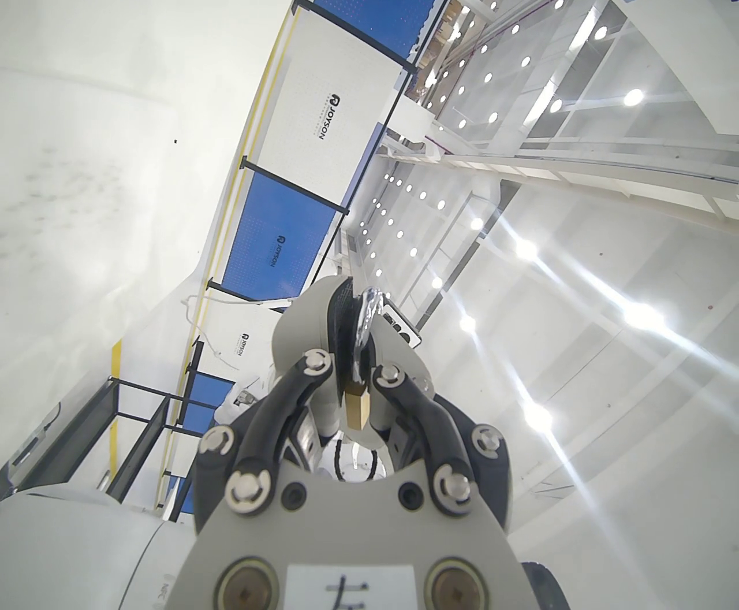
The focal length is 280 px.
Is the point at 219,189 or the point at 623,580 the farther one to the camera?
the point at 623,580

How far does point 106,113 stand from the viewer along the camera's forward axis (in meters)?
0.183

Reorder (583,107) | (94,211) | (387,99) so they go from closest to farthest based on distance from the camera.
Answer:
(94,211) < (387,99) < (583,107)

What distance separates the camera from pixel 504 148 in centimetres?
522.7

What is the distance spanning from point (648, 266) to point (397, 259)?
500.6cm

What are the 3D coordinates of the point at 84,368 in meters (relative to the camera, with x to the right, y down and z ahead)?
(-0.327, 0.076, 0.308)

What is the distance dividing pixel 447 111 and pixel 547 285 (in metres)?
4.985

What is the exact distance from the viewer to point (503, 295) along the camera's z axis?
5221mm

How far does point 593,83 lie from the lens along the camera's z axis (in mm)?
4202

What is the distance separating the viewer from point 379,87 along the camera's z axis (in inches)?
93.49

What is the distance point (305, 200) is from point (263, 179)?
0.466m

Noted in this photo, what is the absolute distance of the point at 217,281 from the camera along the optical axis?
3421 mm

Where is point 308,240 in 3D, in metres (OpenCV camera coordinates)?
(-0.595, -0.761, 3.238)

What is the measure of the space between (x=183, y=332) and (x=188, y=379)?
1.284m

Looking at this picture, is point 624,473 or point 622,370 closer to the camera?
point 624,473

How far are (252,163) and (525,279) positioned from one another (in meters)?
4.784

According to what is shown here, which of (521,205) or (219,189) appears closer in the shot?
(219,189)

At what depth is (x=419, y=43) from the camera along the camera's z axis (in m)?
2.206

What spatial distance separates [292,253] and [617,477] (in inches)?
200.38

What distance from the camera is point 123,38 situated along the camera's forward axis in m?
0.164

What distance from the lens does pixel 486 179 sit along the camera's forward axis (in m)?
5.834

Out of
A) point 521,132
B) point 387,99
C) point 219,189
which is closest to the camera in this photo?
point 219,189

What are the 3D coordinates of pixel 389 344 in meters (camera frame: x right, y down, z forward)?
(0.012, 0.016, 0.110)
